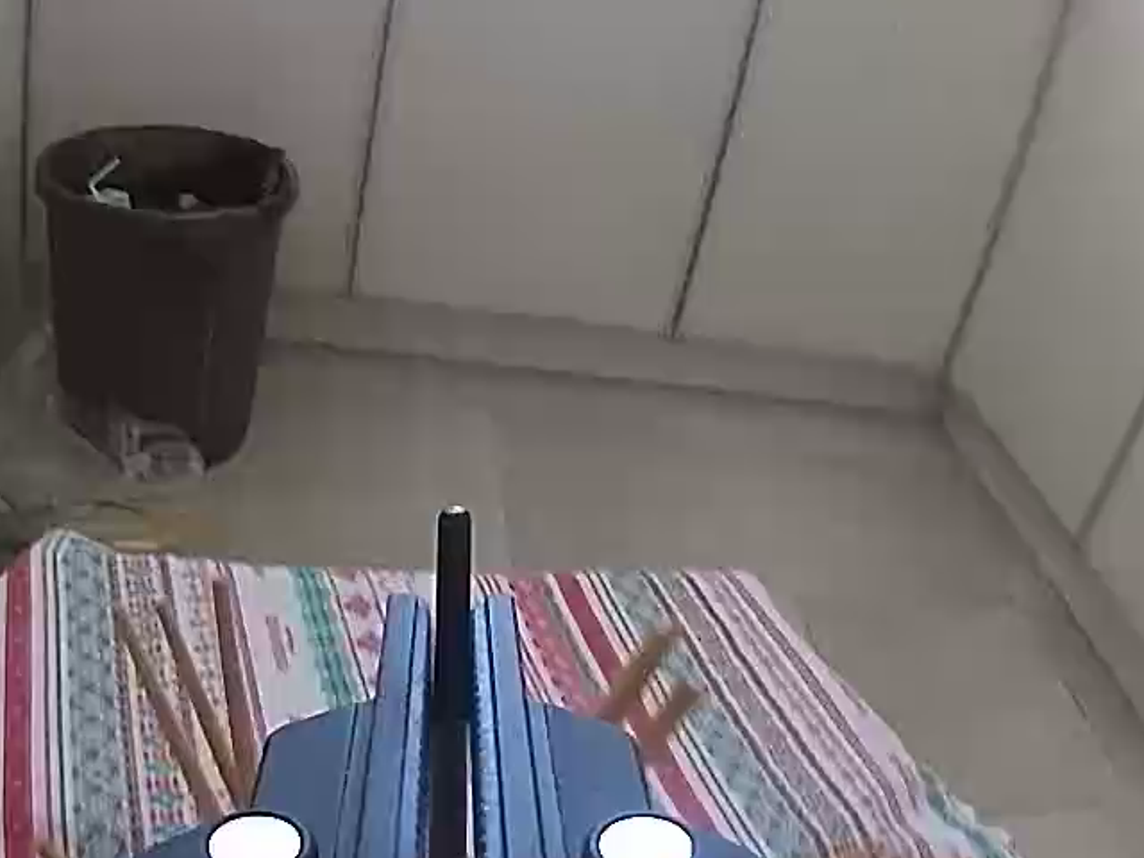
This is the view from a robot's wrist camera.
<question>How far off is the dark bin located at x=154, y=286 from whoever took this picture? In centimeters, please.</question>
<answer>98.0 centimeters.</answer>
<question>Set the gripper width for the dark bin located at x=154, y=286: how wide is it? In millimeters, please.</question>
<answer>216 millimeters.</answer>
